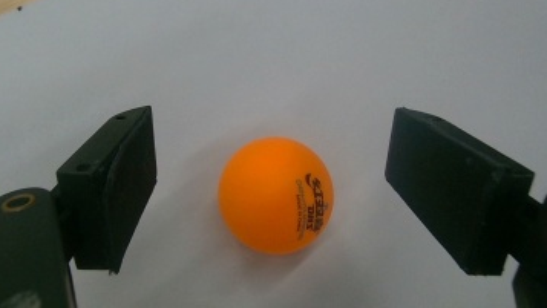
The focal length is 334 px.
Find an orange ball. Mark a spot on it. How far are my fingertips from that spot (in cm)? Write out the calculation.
Where the fingertips would meet: at (267, 130), depth ~ 11.2 cm
Orange ball: at (276, 195), depth ~ 10.3 cm
Ahead = object depth - fingertip depth = 10.3 - 11.2 = -0.9 cm
Right of the fingertips ~ 0.2 cm
Down from the fingertips ~ 2.0 cm
Straight-line distance = sqrt(ahead**2 + right**2 + down**2) = sqrt((-0.9)**2 + 0.2**2 + 2.0**2) = 2.2 cm
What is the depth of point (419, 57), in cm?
17.9
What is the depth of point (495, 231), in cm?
6.8
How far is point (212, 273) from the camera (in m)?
0.125
